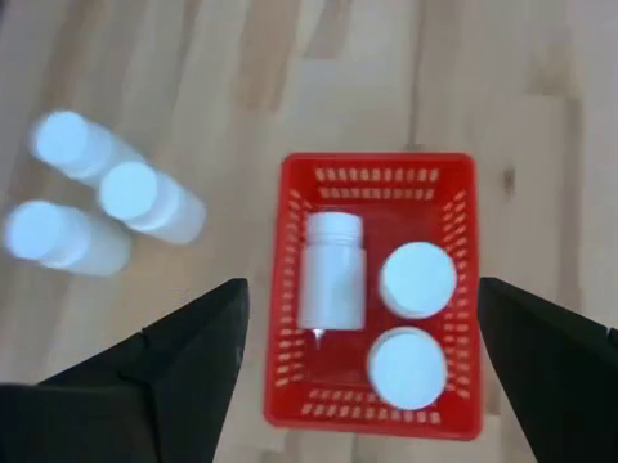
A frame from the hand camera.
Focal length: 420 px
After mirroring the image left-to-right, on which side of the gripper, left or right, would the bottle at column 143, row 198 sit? right
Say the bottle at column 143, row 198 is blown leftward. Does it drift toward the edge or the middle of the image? the edge
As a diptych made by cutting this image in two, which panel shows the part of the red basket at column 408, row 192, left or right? right
